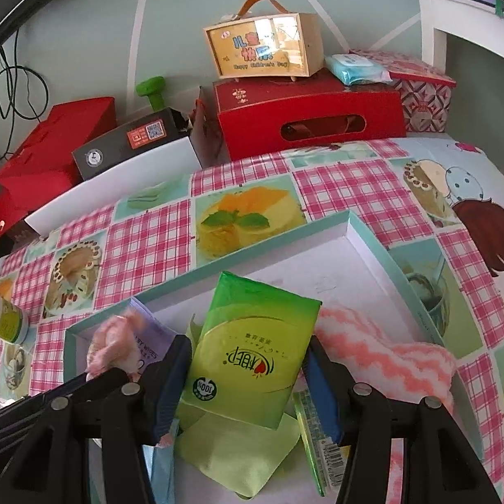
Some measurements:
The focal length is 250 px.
Input: What's the camera depth reading for the green tissue pack in cm?
Output: Approx. 9.8 cm
Input: From this photo, how wide is the green tissue pack in cm?
Output: Approx. 4.3 cm
Input: For the log: distance between the pink-and-white fluffy cloth near x=382, y=363 and the green cloth near x=239, y=453 in cm?
Output: Approx. 10.7 cm
Input: depth from camera for the pink-and-white fluffy cloth near x=382, y=363
Measure in cm.
Output: Approx. 9.6 cm
